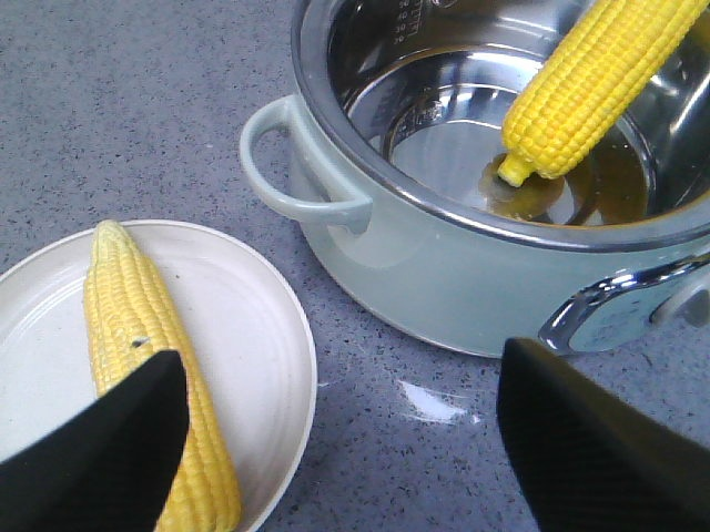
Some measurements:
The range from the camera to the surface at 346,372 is 31.1 centimeters.
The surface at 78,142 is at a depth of 39.2 centimeters.
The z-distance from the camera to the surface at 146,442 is 9.5 centimeters.
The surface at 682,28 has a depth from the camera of 27.5 centimeters.
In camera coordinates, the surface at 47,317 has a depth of 30.9 centimeters.
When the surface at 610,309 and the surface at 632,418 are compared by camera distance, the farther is the surface at 610,309.
